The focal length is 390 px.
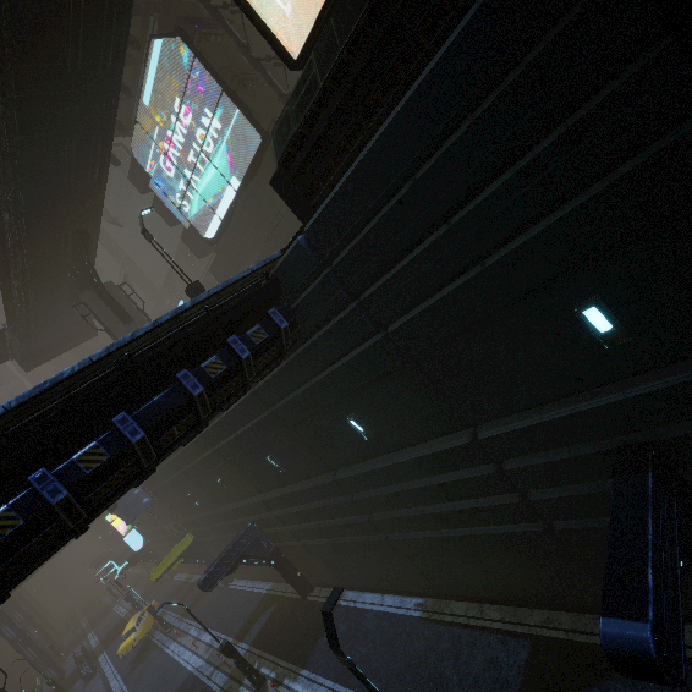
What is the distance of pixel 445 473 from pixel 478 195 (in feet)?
22.6

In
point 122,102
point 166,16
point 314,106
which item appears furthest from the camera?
point 122,102

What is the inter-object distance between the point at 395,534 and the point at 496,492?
5.11 meters

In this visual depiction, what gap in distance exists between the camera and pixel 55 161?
674 inches

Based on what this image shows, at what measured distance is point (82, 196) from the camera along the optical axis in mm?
20024

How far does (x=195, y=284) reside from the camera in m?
16.7

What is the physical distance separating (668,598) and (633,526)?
91cm

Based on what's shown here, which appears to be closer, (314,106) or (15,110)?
(314,106)

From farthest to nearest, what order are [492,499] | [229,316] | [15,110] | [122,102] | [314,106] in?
[122,102] → [15,110] → [492,499] → [229,316] → [314,106]

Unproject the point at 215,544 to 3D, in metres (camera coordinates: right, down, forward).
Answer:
(-8.99, 13.70, 26.34)

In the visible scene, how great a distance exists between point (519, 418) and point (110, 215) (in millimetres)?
45591

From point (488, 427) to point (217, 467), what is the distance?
14.7m

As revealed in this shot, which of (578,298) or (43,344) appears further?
(43,344)

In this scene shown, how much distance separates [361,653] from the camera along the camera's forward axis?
46.6 ft

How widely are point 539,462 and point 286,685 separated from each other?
15.0 m

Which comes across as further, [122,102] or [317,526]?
[122,102]

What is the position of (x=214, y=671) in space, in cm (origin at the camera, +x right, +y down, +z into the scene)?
(-698, 1728, 2007)

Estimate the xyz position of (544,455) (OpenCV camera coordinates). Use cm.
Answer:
(417, 231, 828)

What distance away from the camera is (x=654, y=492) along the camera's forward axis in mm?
6075

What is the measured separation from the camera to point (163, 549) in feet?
126

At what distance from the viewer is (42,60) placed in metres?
13.4

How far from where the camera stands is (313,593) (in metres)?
19.7

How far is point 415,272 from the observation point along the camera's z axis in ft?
24.7
